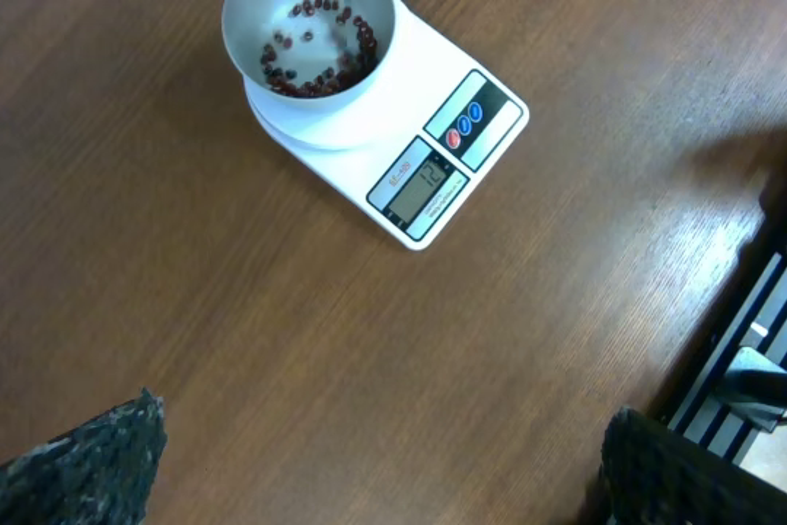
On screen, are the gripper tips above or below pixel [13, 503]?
above
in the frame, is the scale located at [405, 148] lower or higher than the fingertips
higher
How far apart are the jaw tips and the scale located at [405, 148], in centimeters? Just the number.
30.9
